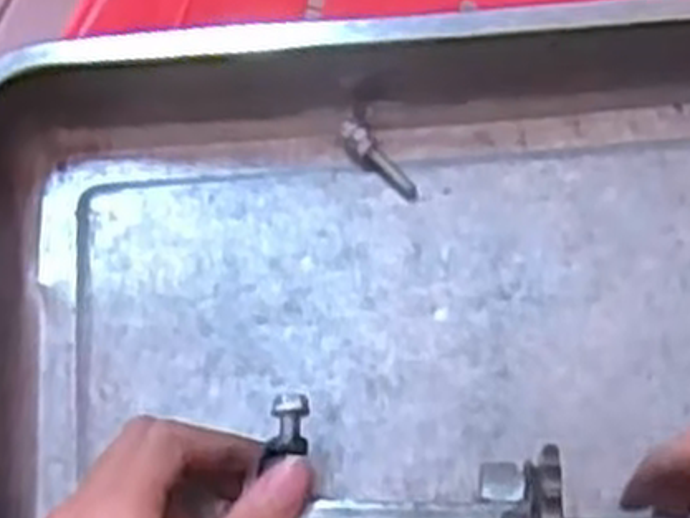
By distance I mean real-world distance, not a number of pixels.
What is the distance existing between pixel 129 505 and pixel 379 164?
18.7 cm

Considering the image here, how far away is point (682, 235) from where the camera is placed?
0.515 meters

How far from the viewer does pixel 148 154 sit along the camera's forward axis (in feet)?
1.780

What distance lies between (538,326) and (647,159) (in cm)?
8.8

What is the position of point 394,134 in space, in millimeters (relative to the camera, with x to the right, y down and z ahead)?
(21, -52, 534)

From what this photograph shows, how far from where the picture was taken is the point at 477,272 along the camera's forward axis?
51.4 centimetres

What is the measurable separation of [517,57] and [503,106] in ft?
0.075

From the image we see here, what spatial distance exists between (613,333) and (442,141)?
0.107 metres

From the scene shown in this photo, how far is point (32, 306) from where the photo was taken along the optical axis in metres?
0.511

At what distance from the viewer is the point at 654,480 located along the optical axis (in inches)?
17.15

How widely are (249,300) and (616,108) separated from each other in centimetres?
17.5

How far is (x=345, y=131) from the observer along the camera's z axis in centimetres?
52.9

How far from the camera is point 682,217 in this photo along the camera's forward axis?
20.39 inches

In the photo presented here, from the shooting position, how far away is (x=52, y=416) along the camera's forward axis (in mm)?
498

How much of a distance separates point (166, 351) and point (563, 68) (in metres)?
0.202

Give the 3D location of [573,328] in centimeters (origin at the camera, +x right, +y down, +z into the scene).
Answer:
(9.1, 2.8, 50.3)

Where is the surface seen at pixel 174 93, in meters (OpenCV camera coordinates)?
(-0.072, -0.070, 0.545)

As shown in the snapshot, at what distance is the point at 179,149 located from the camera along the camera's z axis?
54.4 cm
